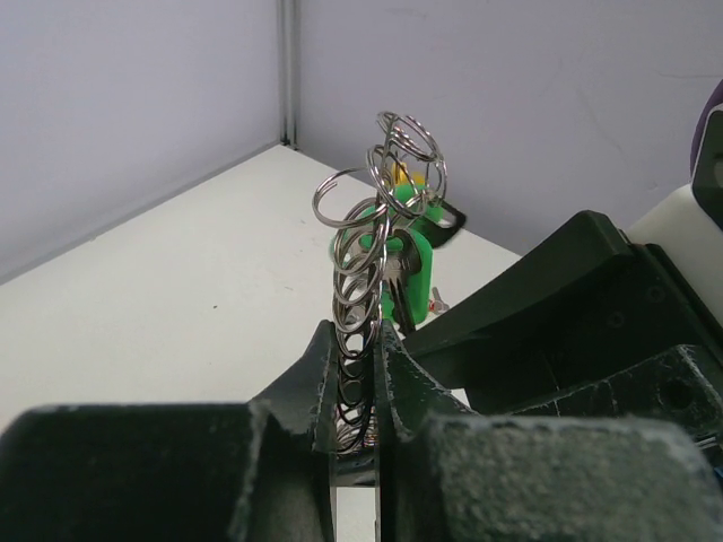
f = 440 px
Point (471, 127) has a depth from the camera of 707 mm.
The z-distance from the camera to point (369, 290) is 119 mm.
Looking at point (366, 516) and point (532, 277), the one further back is point (366, 516).
